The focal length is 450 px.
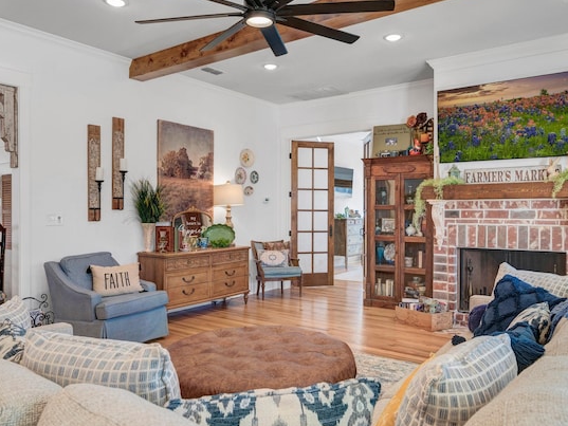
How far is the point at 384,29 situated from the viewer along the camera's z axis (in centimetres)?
416

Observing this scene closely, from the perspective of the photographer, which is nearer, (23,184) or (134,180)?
(23,184)

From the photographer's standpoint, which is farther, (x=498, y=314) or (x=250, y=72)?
(x=250, y=72)

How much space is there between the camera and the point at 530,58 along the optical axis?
4.64m

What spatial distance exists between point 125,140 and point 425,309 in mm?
3748

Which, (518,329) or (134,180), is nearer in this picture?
(518,329)

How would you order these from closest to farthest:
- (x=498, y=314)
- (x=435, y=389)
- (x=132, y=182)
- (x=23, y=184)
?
(x=435, y=389), (x=498, y=314), (x=23, y=184), (x=132, y=182)

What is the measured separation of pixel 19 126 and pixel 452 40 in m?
4.21

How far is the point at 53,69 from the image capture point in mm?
4345

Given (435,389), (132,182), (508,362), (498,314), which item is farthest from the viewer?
(132,182)

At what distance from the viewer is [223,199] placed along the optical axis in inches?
231

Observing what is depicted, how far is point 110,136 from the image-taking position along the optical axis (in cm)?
482

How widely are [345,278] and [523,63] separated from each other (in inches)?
186

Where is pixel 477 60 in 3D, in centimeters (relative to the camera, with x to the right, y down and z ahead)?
(210, -165, 491)

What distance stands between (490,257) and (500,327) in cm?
287

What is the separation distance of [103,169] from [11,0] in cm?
166

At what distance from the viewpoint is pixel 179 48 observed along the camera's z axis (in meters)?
4.53

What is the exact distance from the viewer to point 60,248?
173 inches

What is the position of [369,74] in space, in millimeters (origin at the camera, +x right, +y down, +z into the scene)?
(1060, -1715, 5589)

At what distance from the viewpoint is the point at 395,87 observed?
6.09 meters

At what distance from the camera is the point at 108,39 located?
14.5 ft

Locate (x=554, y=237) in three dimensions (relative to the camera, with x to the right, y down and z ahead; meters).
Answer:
(2.64, 0.24, 4.41)

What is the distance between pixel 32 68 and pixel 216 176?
8.32 ft
